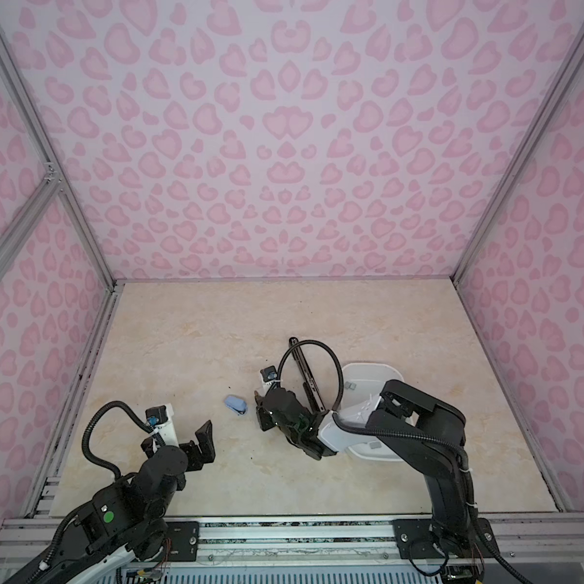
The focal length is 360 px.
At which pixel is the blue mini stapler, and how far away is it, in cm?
(239, 406), 91.5 cm
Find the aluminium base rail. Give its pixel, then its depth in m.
(549, 542), 0.748 m
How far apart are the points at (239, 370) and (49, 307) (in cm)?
52.6
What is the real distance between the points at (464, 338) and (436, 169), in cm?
49.1
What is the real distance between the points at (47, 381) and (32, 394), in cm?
6.4
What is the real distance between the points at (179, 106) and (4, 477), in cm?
92.1
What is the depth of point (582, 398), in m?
0.800
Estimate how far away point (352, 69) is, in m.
0.808
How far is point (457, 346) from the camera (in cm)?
106.2
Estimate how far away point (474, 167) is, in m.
0.969
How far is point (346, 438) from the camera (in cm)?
65.2
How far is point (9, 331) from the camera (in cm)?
80.4
